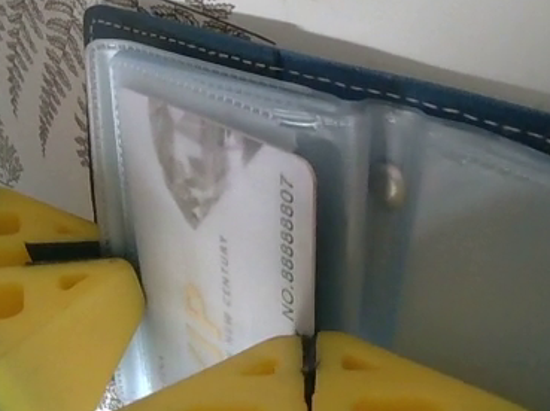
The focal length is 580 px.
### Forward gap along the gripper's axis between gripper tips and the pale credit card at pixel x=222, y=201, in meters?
0.022

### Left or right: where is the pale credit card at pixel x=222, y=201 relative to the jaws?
left

